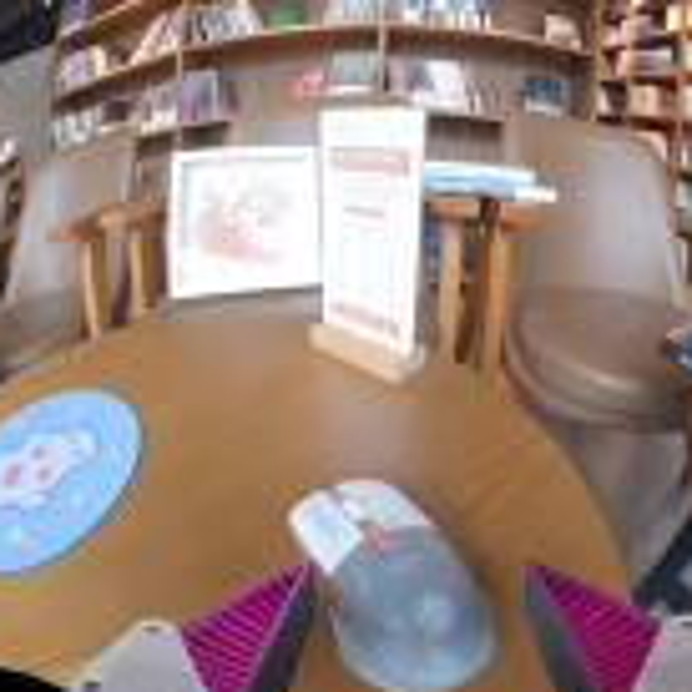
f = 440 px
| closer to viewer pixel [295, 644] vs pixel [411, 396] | pixel [295, 644] |
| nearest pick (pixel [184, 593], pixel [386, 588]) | pixel [386, 588] |
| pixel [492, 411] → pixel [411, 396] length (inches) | 2.6 |
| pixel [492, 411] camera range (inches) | 12.7 |
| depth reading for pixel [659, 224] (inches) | 33.0 |
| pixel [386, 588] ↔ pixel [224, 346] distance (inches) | 12.9 |
